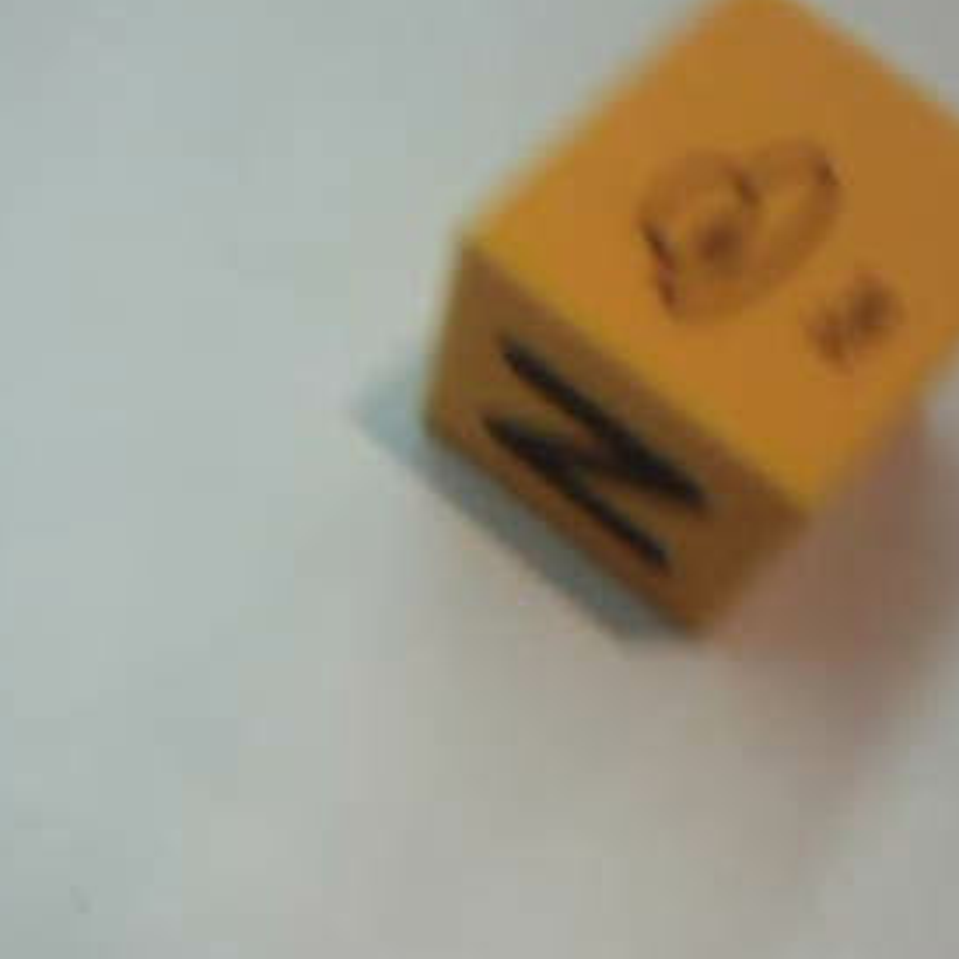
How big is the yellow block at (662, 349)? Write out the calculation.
Real size: about 6.5 cm
Opposite edges: (528, 499), (906, 80)
Size in the image = sqrt((906 - 528)^2 + (499 - 80)^2) = 564 px
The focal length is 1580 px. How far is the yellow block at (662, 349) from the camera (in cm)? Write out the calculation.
Distance from the camera = focal length * real size / size in the image = 1580 * 6.5 / 564 = 18.2 cm
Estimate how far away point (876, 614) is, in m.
0.213
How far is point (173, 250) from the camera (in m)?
0.227
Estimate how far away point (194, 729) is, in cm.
20.6
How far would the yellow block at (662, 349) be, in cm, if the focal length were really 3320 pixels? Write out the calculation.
Distance from the camera = focal length * real size / size in the image = 3320 * 6.5 / 564 = 38.3 cm
